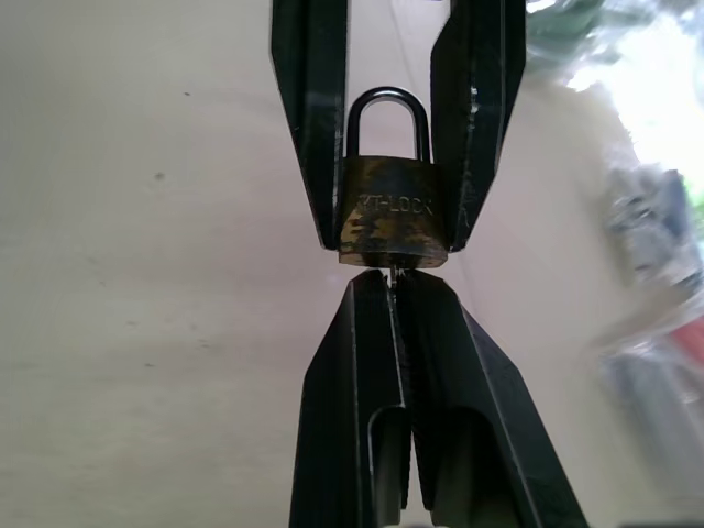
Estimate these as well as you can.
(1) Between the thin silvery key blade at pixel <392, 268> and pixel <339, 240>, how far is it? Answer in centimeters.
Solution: approx 1.2 centimeters
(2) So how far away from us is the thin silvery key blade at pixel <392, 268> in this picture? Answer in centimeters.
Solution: That's 8.9 centimeters.
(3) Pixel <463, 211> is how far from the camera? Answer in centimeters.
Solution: 8.7 centimeters, roughly.
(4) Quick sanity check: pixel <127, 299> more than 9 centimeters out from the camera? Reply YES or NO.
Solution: YES.
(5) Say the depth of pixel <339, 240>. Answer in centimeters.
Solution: Around 8.7 centimeters.
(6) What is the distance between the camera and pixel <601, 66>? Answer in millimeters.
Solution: Close to 443 millimeters.
